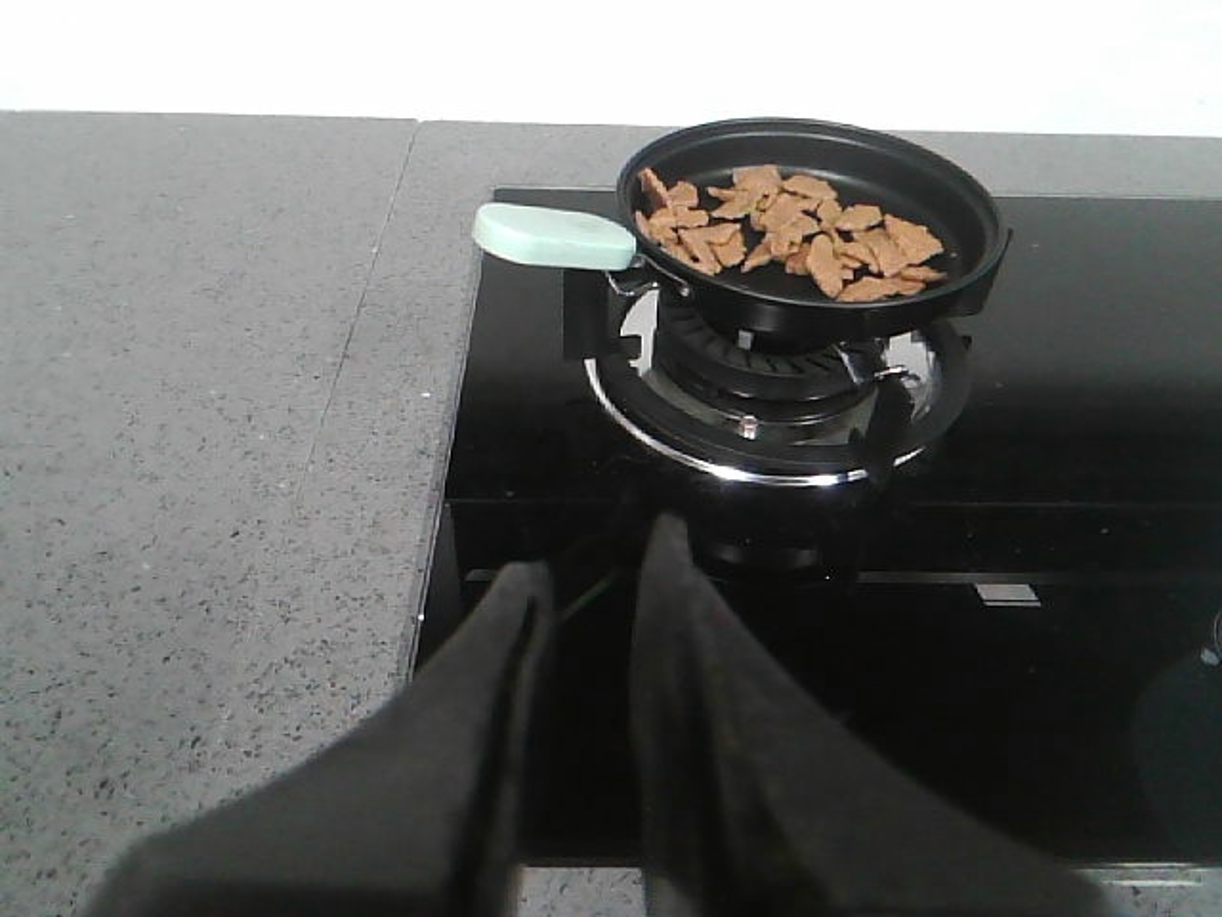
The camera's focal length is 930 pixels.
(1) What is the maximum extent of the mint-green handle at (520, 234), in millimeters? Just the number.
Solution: 61
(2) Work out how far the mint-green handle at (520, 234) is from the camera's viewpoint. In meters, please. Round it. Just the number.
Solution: 0.31
